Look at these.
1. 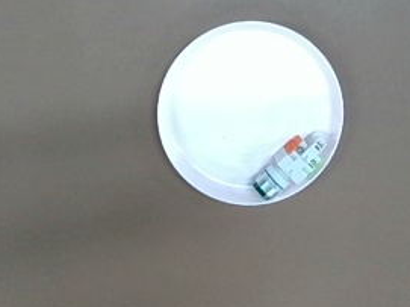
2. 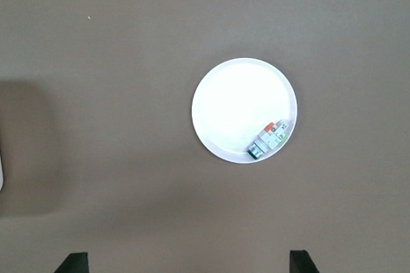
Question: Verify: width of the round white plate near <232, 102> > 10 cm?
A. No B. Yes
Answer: B

